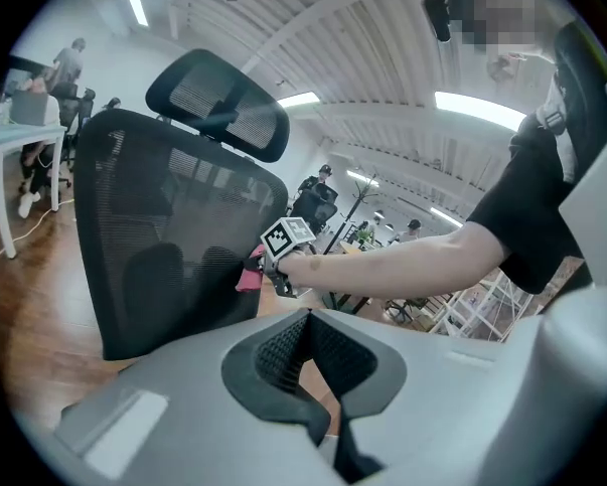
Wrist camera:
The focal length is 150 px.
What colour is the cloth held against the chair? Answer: Pink
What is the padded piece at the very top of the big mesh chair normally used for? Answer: It supports the head of the person sitting in the chair.
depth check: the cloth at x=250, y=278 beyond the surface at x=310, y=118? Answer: Nope.
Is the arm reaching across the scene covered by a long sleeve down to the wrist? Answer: No, the forearm is bare.
